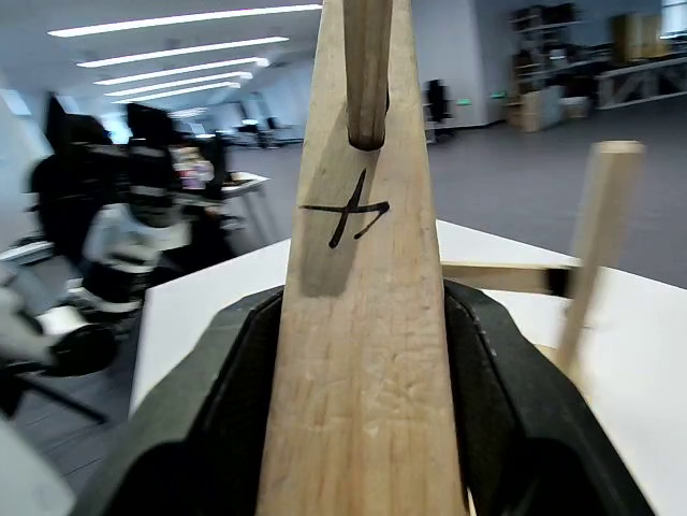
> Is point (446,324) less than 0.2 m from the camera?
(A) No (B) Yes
(B) Yes
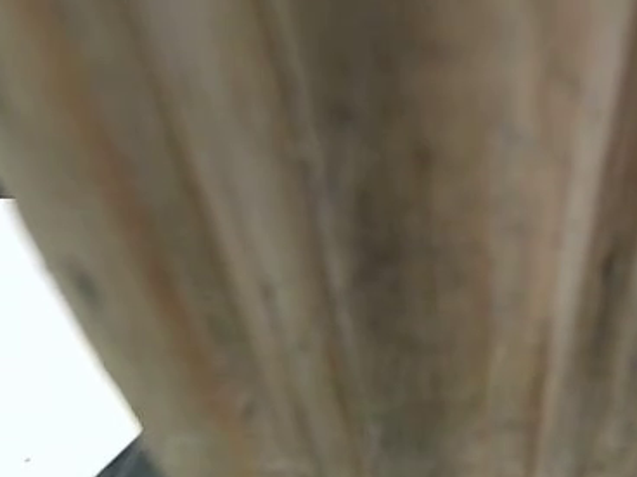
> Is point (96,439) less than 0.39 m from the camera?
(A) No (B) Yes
(B) Yes
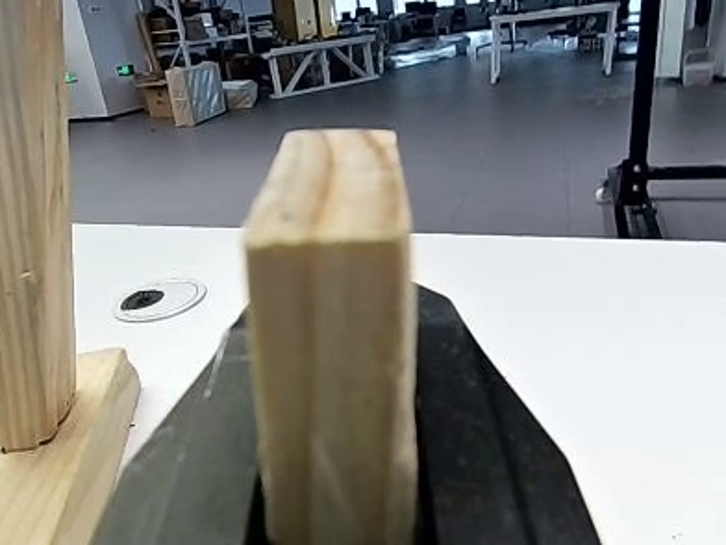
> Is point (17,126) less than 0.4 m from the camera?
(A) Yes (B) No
(A) Yes
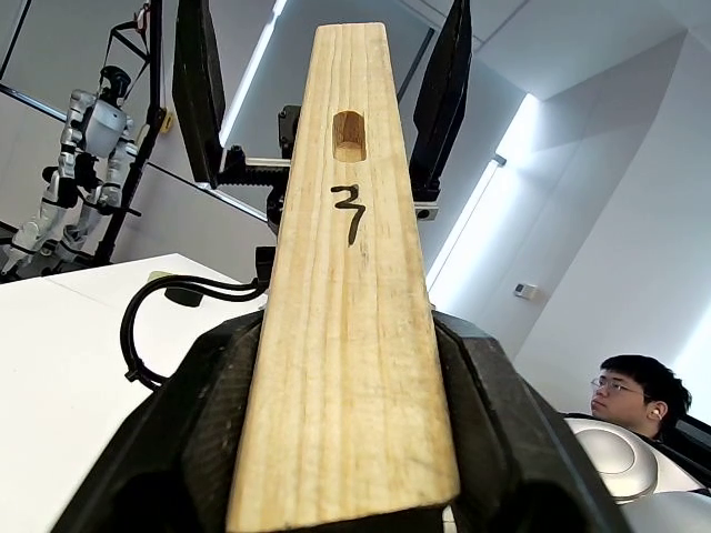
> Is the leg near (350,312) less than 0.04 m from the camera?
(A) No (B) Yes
(A) No
